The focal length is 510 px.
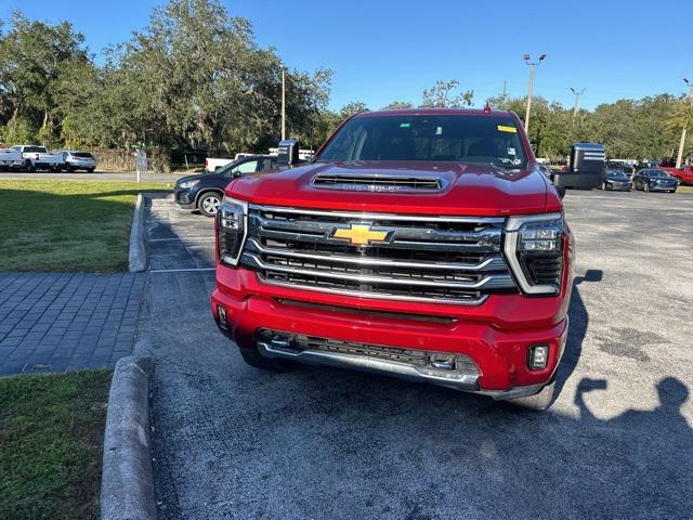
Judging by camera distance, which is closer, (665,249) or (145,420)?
(145,420)

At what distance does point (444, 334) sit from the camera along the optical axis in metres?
2.66

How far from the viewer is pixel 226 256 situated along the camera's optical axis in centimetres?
330

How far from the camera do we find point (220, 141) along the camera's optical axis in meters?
43.4

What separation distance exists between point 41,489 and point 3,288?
4499 mm

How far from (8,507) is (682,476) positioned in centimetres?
347

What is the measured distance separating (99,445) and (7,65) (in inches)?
2310

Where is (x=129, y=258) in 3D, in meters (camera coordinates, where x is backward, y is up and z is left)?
(-7.64, 0.02, 3.27)

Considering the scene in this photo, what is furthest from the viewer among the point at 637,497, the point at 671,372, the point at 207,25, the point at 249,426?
the point at 207,25

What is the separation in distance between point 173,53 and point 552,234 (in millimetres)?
39835

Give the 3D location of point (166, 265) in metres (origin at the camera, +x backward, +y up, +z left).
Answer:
(-7.67, -0.09, 2.73)

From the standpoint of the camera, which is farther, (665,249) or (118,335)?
(665,249)

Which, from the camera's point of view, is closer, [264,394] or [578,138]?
[264,394]

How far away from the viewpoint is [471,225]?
2.65m

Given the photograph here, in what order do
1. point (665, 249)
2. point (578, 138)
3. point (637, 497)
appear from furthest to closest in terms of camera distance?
1. point (578, 138)
2. point (665, 249)
3. point (637, 497)

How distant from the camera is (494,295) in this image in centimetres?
266

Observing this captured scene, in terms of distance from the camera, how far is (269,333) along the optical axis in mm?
3096

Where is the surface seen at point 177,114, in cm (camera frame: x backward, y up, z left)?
(-3772, 1083, 1260)

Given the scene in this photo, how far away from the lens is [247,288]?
10.2ft

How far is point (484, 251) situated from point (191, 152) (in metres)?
48.3

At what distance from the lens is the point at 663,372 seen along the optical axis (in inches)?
168

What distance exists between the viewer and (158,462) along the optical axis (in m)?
2.86

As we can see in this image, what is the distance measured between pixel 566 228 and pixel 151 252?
740 centimetres
